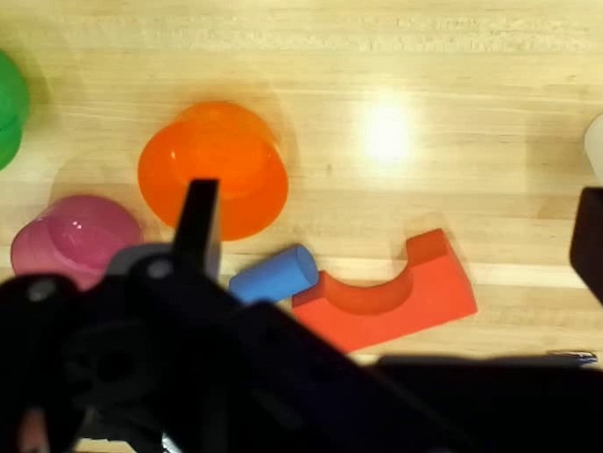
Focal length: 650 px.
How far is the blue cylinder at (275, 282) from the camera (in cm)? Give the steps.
Actual size ≈ 4.0 cm
Edges: (263, 259), (285, 300)
Size in the image = √((285 - 263)² + (300 - 259)²) = 47 px
Depth = focal length · actual size / size in the image = 650 · 4.0 / 47 = 55.3 cm
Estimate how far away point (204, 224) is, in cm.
13.1
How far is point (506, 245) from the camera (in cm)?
57.8
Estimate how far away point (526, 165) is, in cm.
53.1
